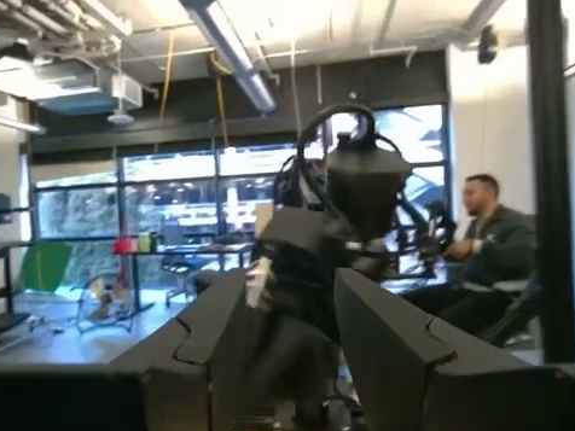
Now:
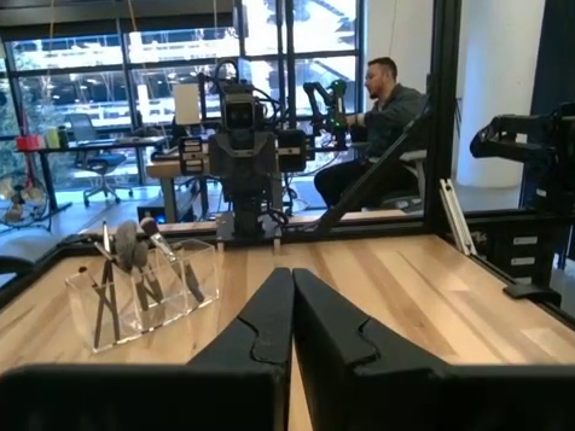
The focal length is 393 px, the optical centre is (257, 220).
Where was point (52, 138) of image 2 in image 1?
[144, 242]
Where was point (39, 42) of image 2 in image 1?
[148, 157]
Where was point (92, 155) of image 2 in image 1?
[178, 258]
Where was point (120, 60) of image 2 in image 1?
[212, 173]
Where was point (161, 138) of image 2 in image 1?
[242, 246]
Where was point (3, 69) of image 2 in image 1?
[114, 180]
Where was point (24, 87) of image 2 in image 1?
[131, 191]
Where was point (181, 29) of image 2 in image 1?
[270, 145]
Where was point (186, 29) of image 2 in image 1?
[274, 145]
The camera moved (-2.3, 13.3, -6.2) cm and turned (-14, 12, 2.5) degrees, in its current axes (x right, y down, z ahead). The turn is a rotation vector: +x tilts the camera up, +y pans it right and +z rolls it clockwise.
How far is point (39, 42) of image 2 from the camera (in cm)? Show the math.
Same point in image 1: (148, 157)
Lens distortion: small
Corrected for the turn = (148, 157) rotated by (14, -12, -2.5) degrees = (34, 49)
Parallax in y = 49 - 42 = 7 px, too small to triangulate
Estimated depth: about 411.8 cm
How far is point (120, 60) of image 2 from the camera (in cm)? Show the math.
Same point in image 1: (212, 173)
Lens distortion: small
Corrected for the turn = (212, 173) rotated by (14, -12, -2.5) degrees = (114, 69)
Parallax in y = 69 - 60 = 9 px, too small to triangulate
Estimated depth: about 412.5 cm
